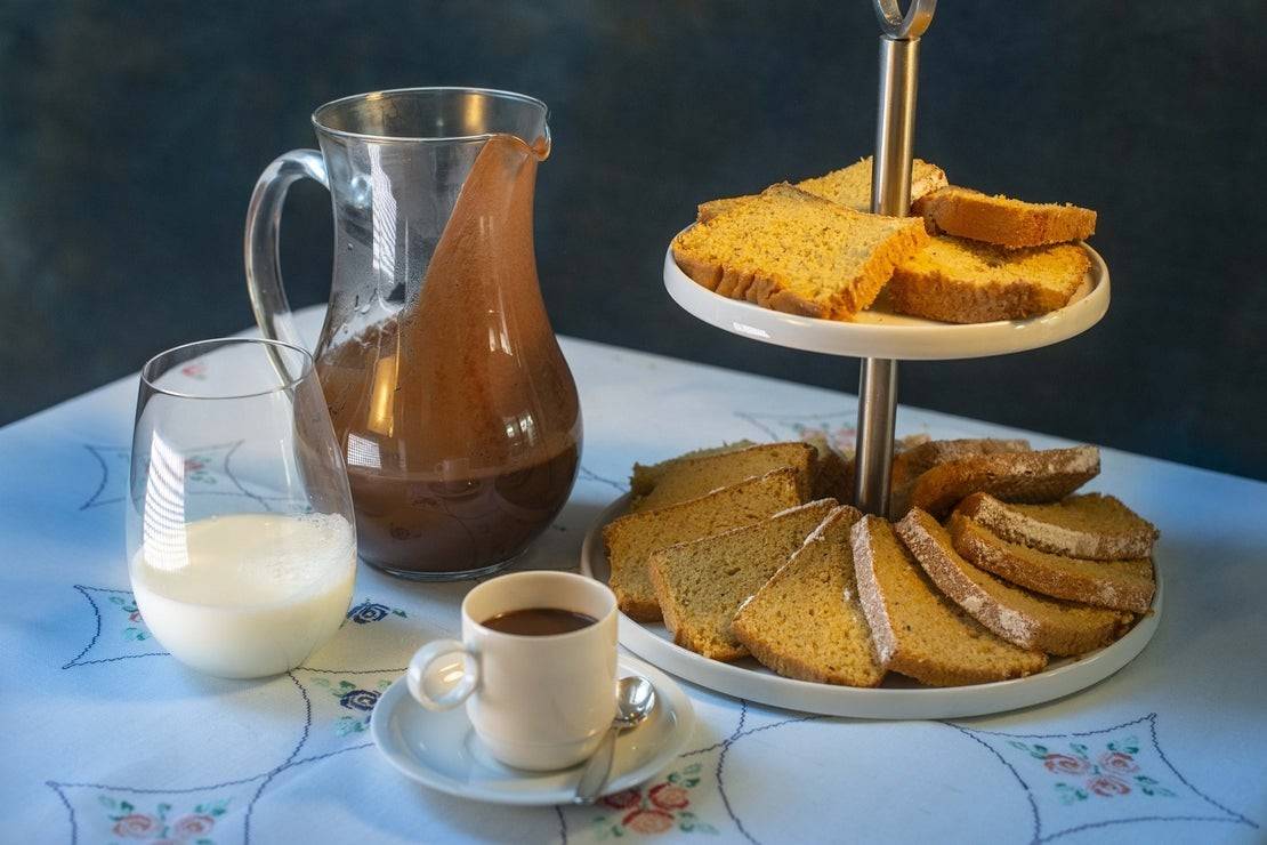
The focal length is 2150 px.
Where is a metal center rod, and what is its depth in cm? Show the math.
Location: (892, 206)
Edges: (873, 513), (930, 11)
Size in pixels = √((930 − 873)² + (513 − 11)²) = 505 px
Actual size ≈ 22.7 cm
Depth = focal length × actual size / size in pixels = 2150 × 22.7 / 505 = 96.6 cm
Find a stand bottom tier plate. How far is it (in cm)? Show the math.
Location: (860, 698)
Edges: (621, 637), (1132, 658)
Size in pixels = √((1132 − 621)² + (658 − 637)²) = 511 px
Actual size ≈ 21.2 cm
Depth = focal length × actual size / size in pixels = 2150 × 21.2 / 511 = 89.2 cm
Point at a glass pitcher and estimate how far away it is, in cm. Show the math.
Location: (433, 324)
Edges: (394, 93), (470, 576)
Size in pixels = √((470 − 394)² + (576 − 93)²) = 489 px
Actual size ≈ 21.6 cm
Depth = focal length × actual size / size in pixels = 2150 × 21.6 / 489 = 95.0 cm
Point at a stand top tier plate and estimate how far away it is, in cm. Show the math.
Location: (892, 324)
Edges: (676, 302), (1094, 324)
Size in pixels = √((1094 − 676)² + (324 − 302)²) = 419 px
Actual size ≈ 17.3 cm
Depth = focal length × actual size / size in pixels = 2150 × 17.3 / 419 = 88.8 cm
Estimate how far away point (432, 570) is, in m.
0.992
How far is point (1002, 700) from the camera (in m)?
0.882
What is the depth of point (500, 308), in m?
0.948
